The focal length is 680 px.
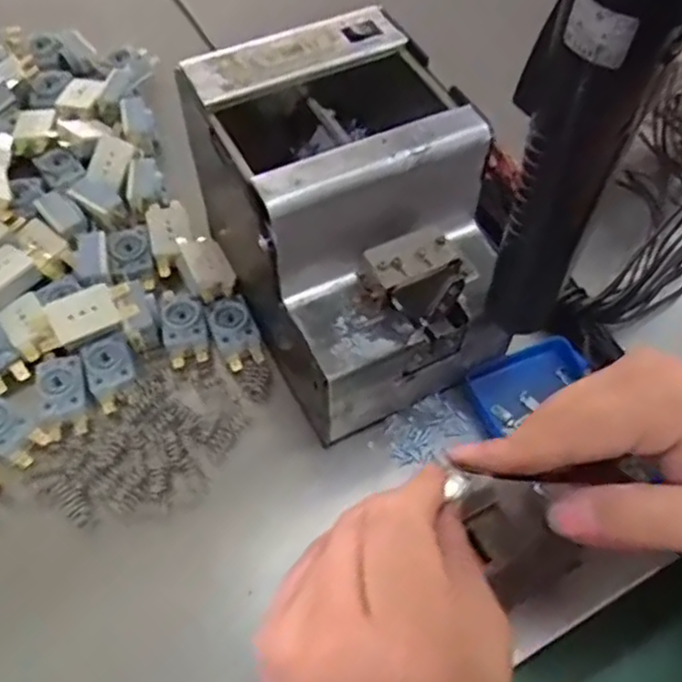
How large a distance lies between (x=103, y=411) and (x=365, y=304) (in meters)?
0.169

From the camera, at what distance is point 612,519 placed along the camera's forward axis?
0.777 feet

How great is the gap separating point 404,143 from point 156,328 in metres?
0.193

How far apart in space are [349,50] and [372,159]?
0.081 metres

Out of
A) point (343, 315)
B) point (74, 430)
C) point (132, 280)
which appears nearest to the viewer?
point (343, 315)

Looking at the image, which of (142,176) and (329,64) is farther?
(142,176)

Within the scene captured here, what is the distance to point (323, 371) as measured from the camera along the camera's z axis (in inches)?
13.09

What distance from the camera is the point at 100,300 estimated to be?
0.412 meters

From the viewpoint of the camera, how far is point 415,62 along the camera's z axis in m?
0.368

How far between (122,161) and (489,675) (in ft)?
1.346

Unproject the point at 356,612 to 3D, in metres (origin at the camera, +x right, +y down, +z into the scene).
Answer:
(0.005, 0.079, 0.198)

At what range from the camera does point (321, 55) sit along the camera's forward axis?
1.189ft

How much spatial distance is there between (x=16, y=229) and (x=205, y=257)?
12.9 cm

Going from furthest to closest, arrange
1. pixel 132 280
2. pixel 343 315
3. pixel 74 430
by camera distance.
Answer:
pixel 132 280 → pixel 74 430 → pixel 343 315

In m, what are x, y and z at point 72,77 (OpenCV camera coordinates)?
(-0.215, -0.212, 0.544)

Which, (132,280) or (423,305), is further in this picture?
(132,280)

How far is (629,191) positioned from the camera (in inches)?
18.75

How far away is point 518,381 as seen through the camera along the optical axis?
0.412 meters

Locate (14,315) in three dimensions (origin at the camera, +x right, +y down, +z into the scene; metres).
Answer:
(-0.202, -0.016, 0.422)

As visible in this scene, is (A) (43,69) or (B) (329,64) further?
(A) (43,69)

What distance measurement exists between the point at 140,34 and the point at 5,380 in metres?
0.382

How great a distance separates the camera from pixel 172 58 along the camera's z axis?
2.007 feet

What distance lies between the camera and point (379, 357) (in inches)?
13.24
